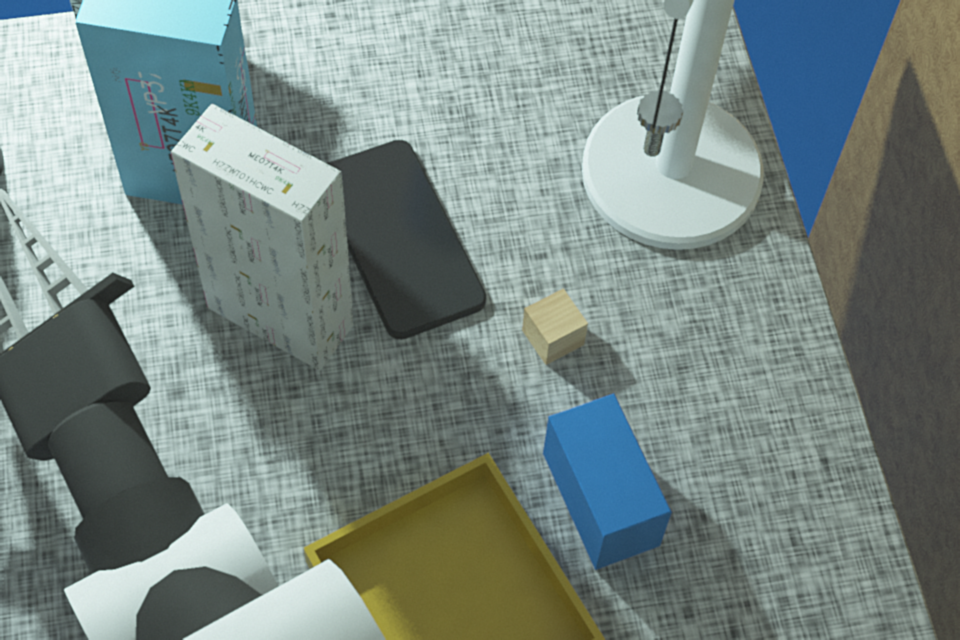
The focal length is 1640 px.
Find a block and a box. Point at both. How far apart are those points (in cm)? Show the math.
Block: pixel (554, 326), depth ≈ 104.4 cm
Box: pixel (162, 79), depth ≈ 99.0 cm
Offset across the image ≈ 28.2 cm
Depth offset = 104.4 - 99.0 = 5.4 cm
Straight-line distance = √(offset across the image² + depth offset²) = √(28.2² + 5.4²) = 28.7 cm
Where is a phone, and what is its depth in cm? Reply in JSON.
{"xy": [405, 242], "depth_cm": 109.6}
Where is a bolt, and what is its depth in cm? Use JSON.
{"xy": [664, 119], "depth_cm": 85.8}
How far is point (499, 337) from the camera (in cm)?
107.2
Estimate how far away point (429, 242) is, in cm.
109.6
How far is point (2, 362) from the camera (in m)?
0.939
